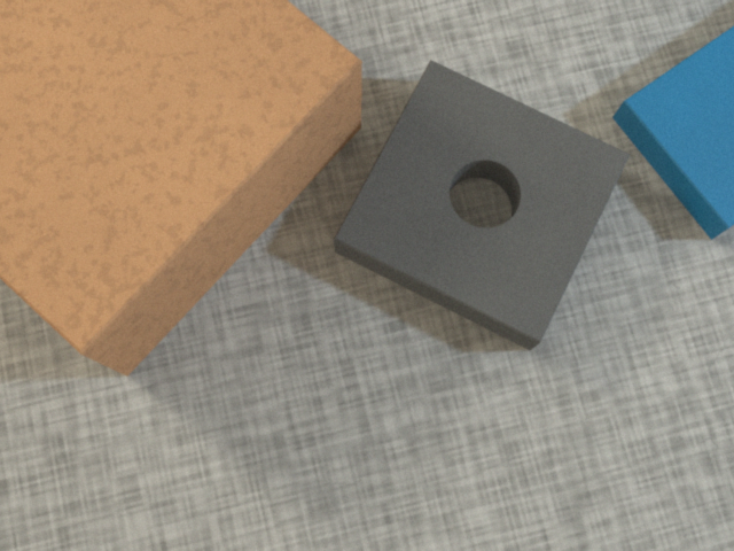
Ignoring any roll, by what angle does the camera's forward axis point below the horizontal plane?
77 degrees.

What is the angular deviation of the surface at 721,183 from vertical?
90 degrees.

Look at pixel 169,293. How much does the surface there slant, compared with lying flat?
90 degrees.

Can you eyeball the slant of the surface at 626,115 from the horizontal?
89 degrees.

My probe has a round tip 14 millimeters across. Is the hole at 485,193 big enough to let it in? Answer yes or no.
Yes.

